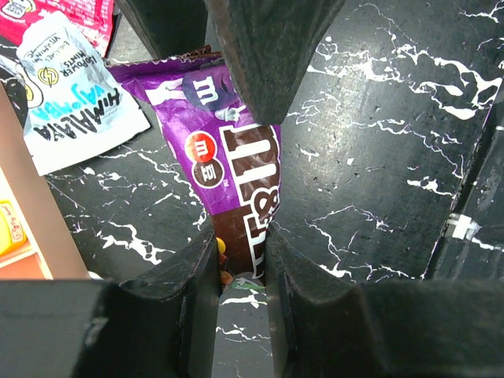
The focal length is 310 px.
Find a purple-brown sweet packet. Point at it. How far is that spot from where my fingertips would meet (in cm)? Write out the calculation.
Where the fingertips would meet: pixel (242, 230), depth ≈ 14.9 cm
Purple-brown sweet packet: pixel (228, 153), depth ≈ 11.2 cm
Ahead = object depth − fingertip depth = 11.2 − 14.9 = -3.7 cm
Right of the fingertips ≈ -0.5 cm
Down from the fingertips ≈ -3.2 cm
Straight-line distance = √(ahead² + right² + down²) = √((-3.7)² + (-0.5)² + (-3.2)²) = 4.9 cm
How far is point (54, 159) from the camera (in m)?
0.233
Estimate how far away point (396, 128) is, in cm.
25.2
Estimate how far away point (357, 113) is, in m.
0.250
